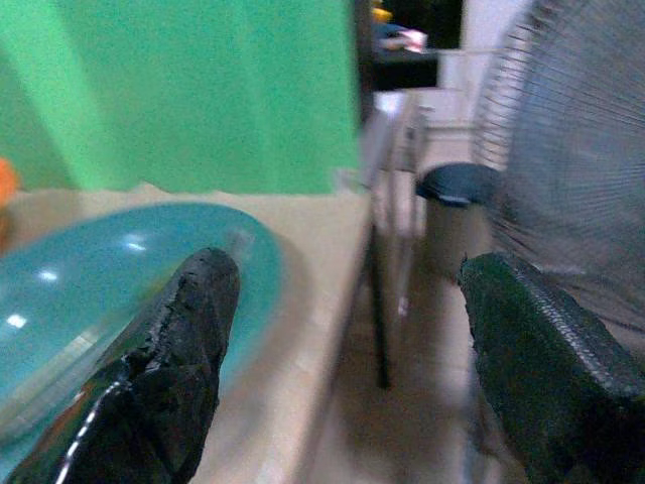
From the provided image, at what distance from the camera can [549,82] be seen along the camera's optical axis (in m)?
0.371

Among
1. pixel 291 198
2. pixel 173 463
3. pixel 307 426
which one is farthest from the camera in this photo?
pixel 291 198

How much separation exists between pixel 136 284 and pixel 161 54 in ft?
0.623

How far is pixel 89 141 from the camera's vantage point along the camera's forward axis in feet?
1.364

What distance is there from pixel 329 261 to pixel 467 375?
2.505ft

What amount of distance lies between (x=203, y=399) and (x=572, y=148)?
0.411 meters

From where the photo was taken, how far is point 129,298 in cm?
27.4

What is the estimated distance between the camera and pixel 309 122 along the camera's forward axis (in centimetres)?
32.5

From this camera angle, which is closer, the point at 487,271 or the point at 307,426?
the point at 487,271

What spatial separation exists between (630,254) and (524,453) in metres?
0.422

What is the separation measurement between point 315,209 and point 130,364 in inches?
11.49

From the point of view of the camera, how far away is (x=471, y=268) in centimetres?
9.4

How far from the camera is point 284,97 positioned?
0.319 meters

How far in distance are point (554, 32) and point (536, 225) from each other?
0.609 ft

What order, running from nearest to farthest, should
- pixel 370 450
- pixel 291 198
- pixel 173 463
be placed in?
1. pixel 173 463
2. pixel 291 198
3. pixel 370 450

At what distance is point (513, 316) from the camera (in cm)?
7.6

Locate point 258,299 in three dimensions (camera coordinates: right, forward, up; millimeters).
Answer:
(-36, 235, -35)

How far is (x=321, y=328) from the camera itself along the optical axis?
23.9 centimetres

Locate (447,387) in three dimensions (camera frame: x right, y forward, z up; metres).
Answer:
(0.279, 0.903, -0.329)

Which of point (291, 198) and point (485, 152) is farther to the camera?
point (485, 152)

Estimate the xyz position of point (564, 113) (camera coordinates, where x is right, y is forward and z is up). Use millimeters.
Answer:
(222, 371, 114)

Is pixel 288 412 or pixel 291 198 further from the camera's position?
pixel 291 198

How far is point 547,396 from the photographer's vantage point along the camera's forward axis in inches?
2.60
